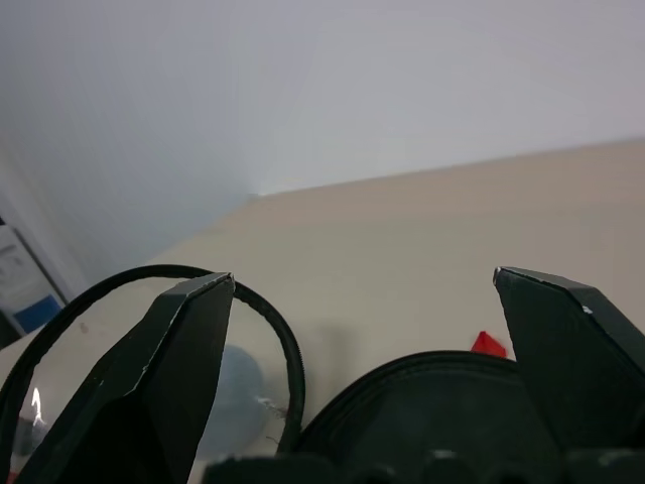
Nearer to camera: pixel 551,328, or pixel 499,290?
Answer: Pixel 551,328.
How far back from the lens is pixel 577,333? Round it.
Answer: 0.07 meters.
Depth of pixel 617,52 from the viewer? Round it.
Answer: 0.44 meters.
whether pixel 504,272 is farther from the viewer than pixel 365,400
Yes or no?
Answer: No.
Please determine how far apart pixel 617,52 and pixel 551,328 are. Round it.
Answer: 0.51 meters.
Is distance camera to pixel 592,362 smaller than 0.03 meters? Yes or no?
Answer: No.
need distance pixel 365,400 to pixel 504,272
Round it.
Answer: 0.17 meters.
